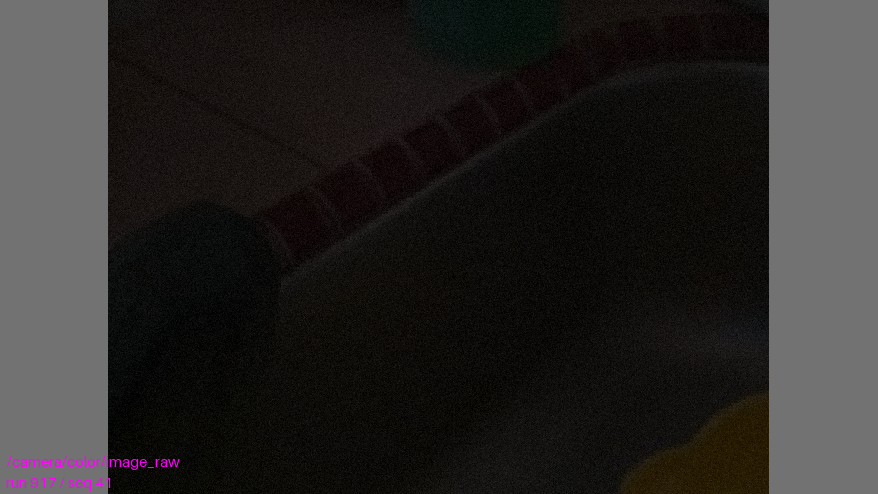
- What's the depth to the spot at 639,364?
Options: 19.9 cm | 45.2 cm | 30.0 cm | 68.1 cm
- 45.2 cm
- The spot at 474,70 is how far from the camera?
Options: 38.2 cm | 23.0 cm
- 38.2 cm
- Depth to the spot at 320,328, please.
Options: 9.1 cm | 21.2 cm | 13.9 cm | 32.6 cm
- 32.6 cm
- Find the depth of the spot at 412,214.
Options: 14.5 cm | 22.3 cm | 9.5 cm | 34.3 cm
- 34.3 cm
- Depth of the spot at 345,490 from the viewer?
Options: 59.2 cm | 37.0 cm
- 37.0 cm
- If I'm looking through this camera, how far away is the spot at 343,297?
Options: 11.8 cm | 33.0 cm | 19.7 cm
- 33.0 cm
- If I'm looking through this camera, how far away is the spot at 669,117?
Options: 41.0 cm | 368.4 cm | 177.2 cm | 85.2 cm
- 41.0 cm
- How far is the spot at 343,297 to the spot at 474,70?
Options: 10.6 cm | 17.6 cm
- 10.6 cm
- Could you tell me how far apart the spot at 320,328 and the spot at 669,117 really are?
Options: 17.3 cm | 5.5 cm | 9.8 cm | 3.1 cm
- 17.3 cm
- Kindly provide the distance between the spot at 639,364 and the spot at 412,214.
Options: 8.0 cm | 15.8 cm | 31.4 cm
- 15.8 cm
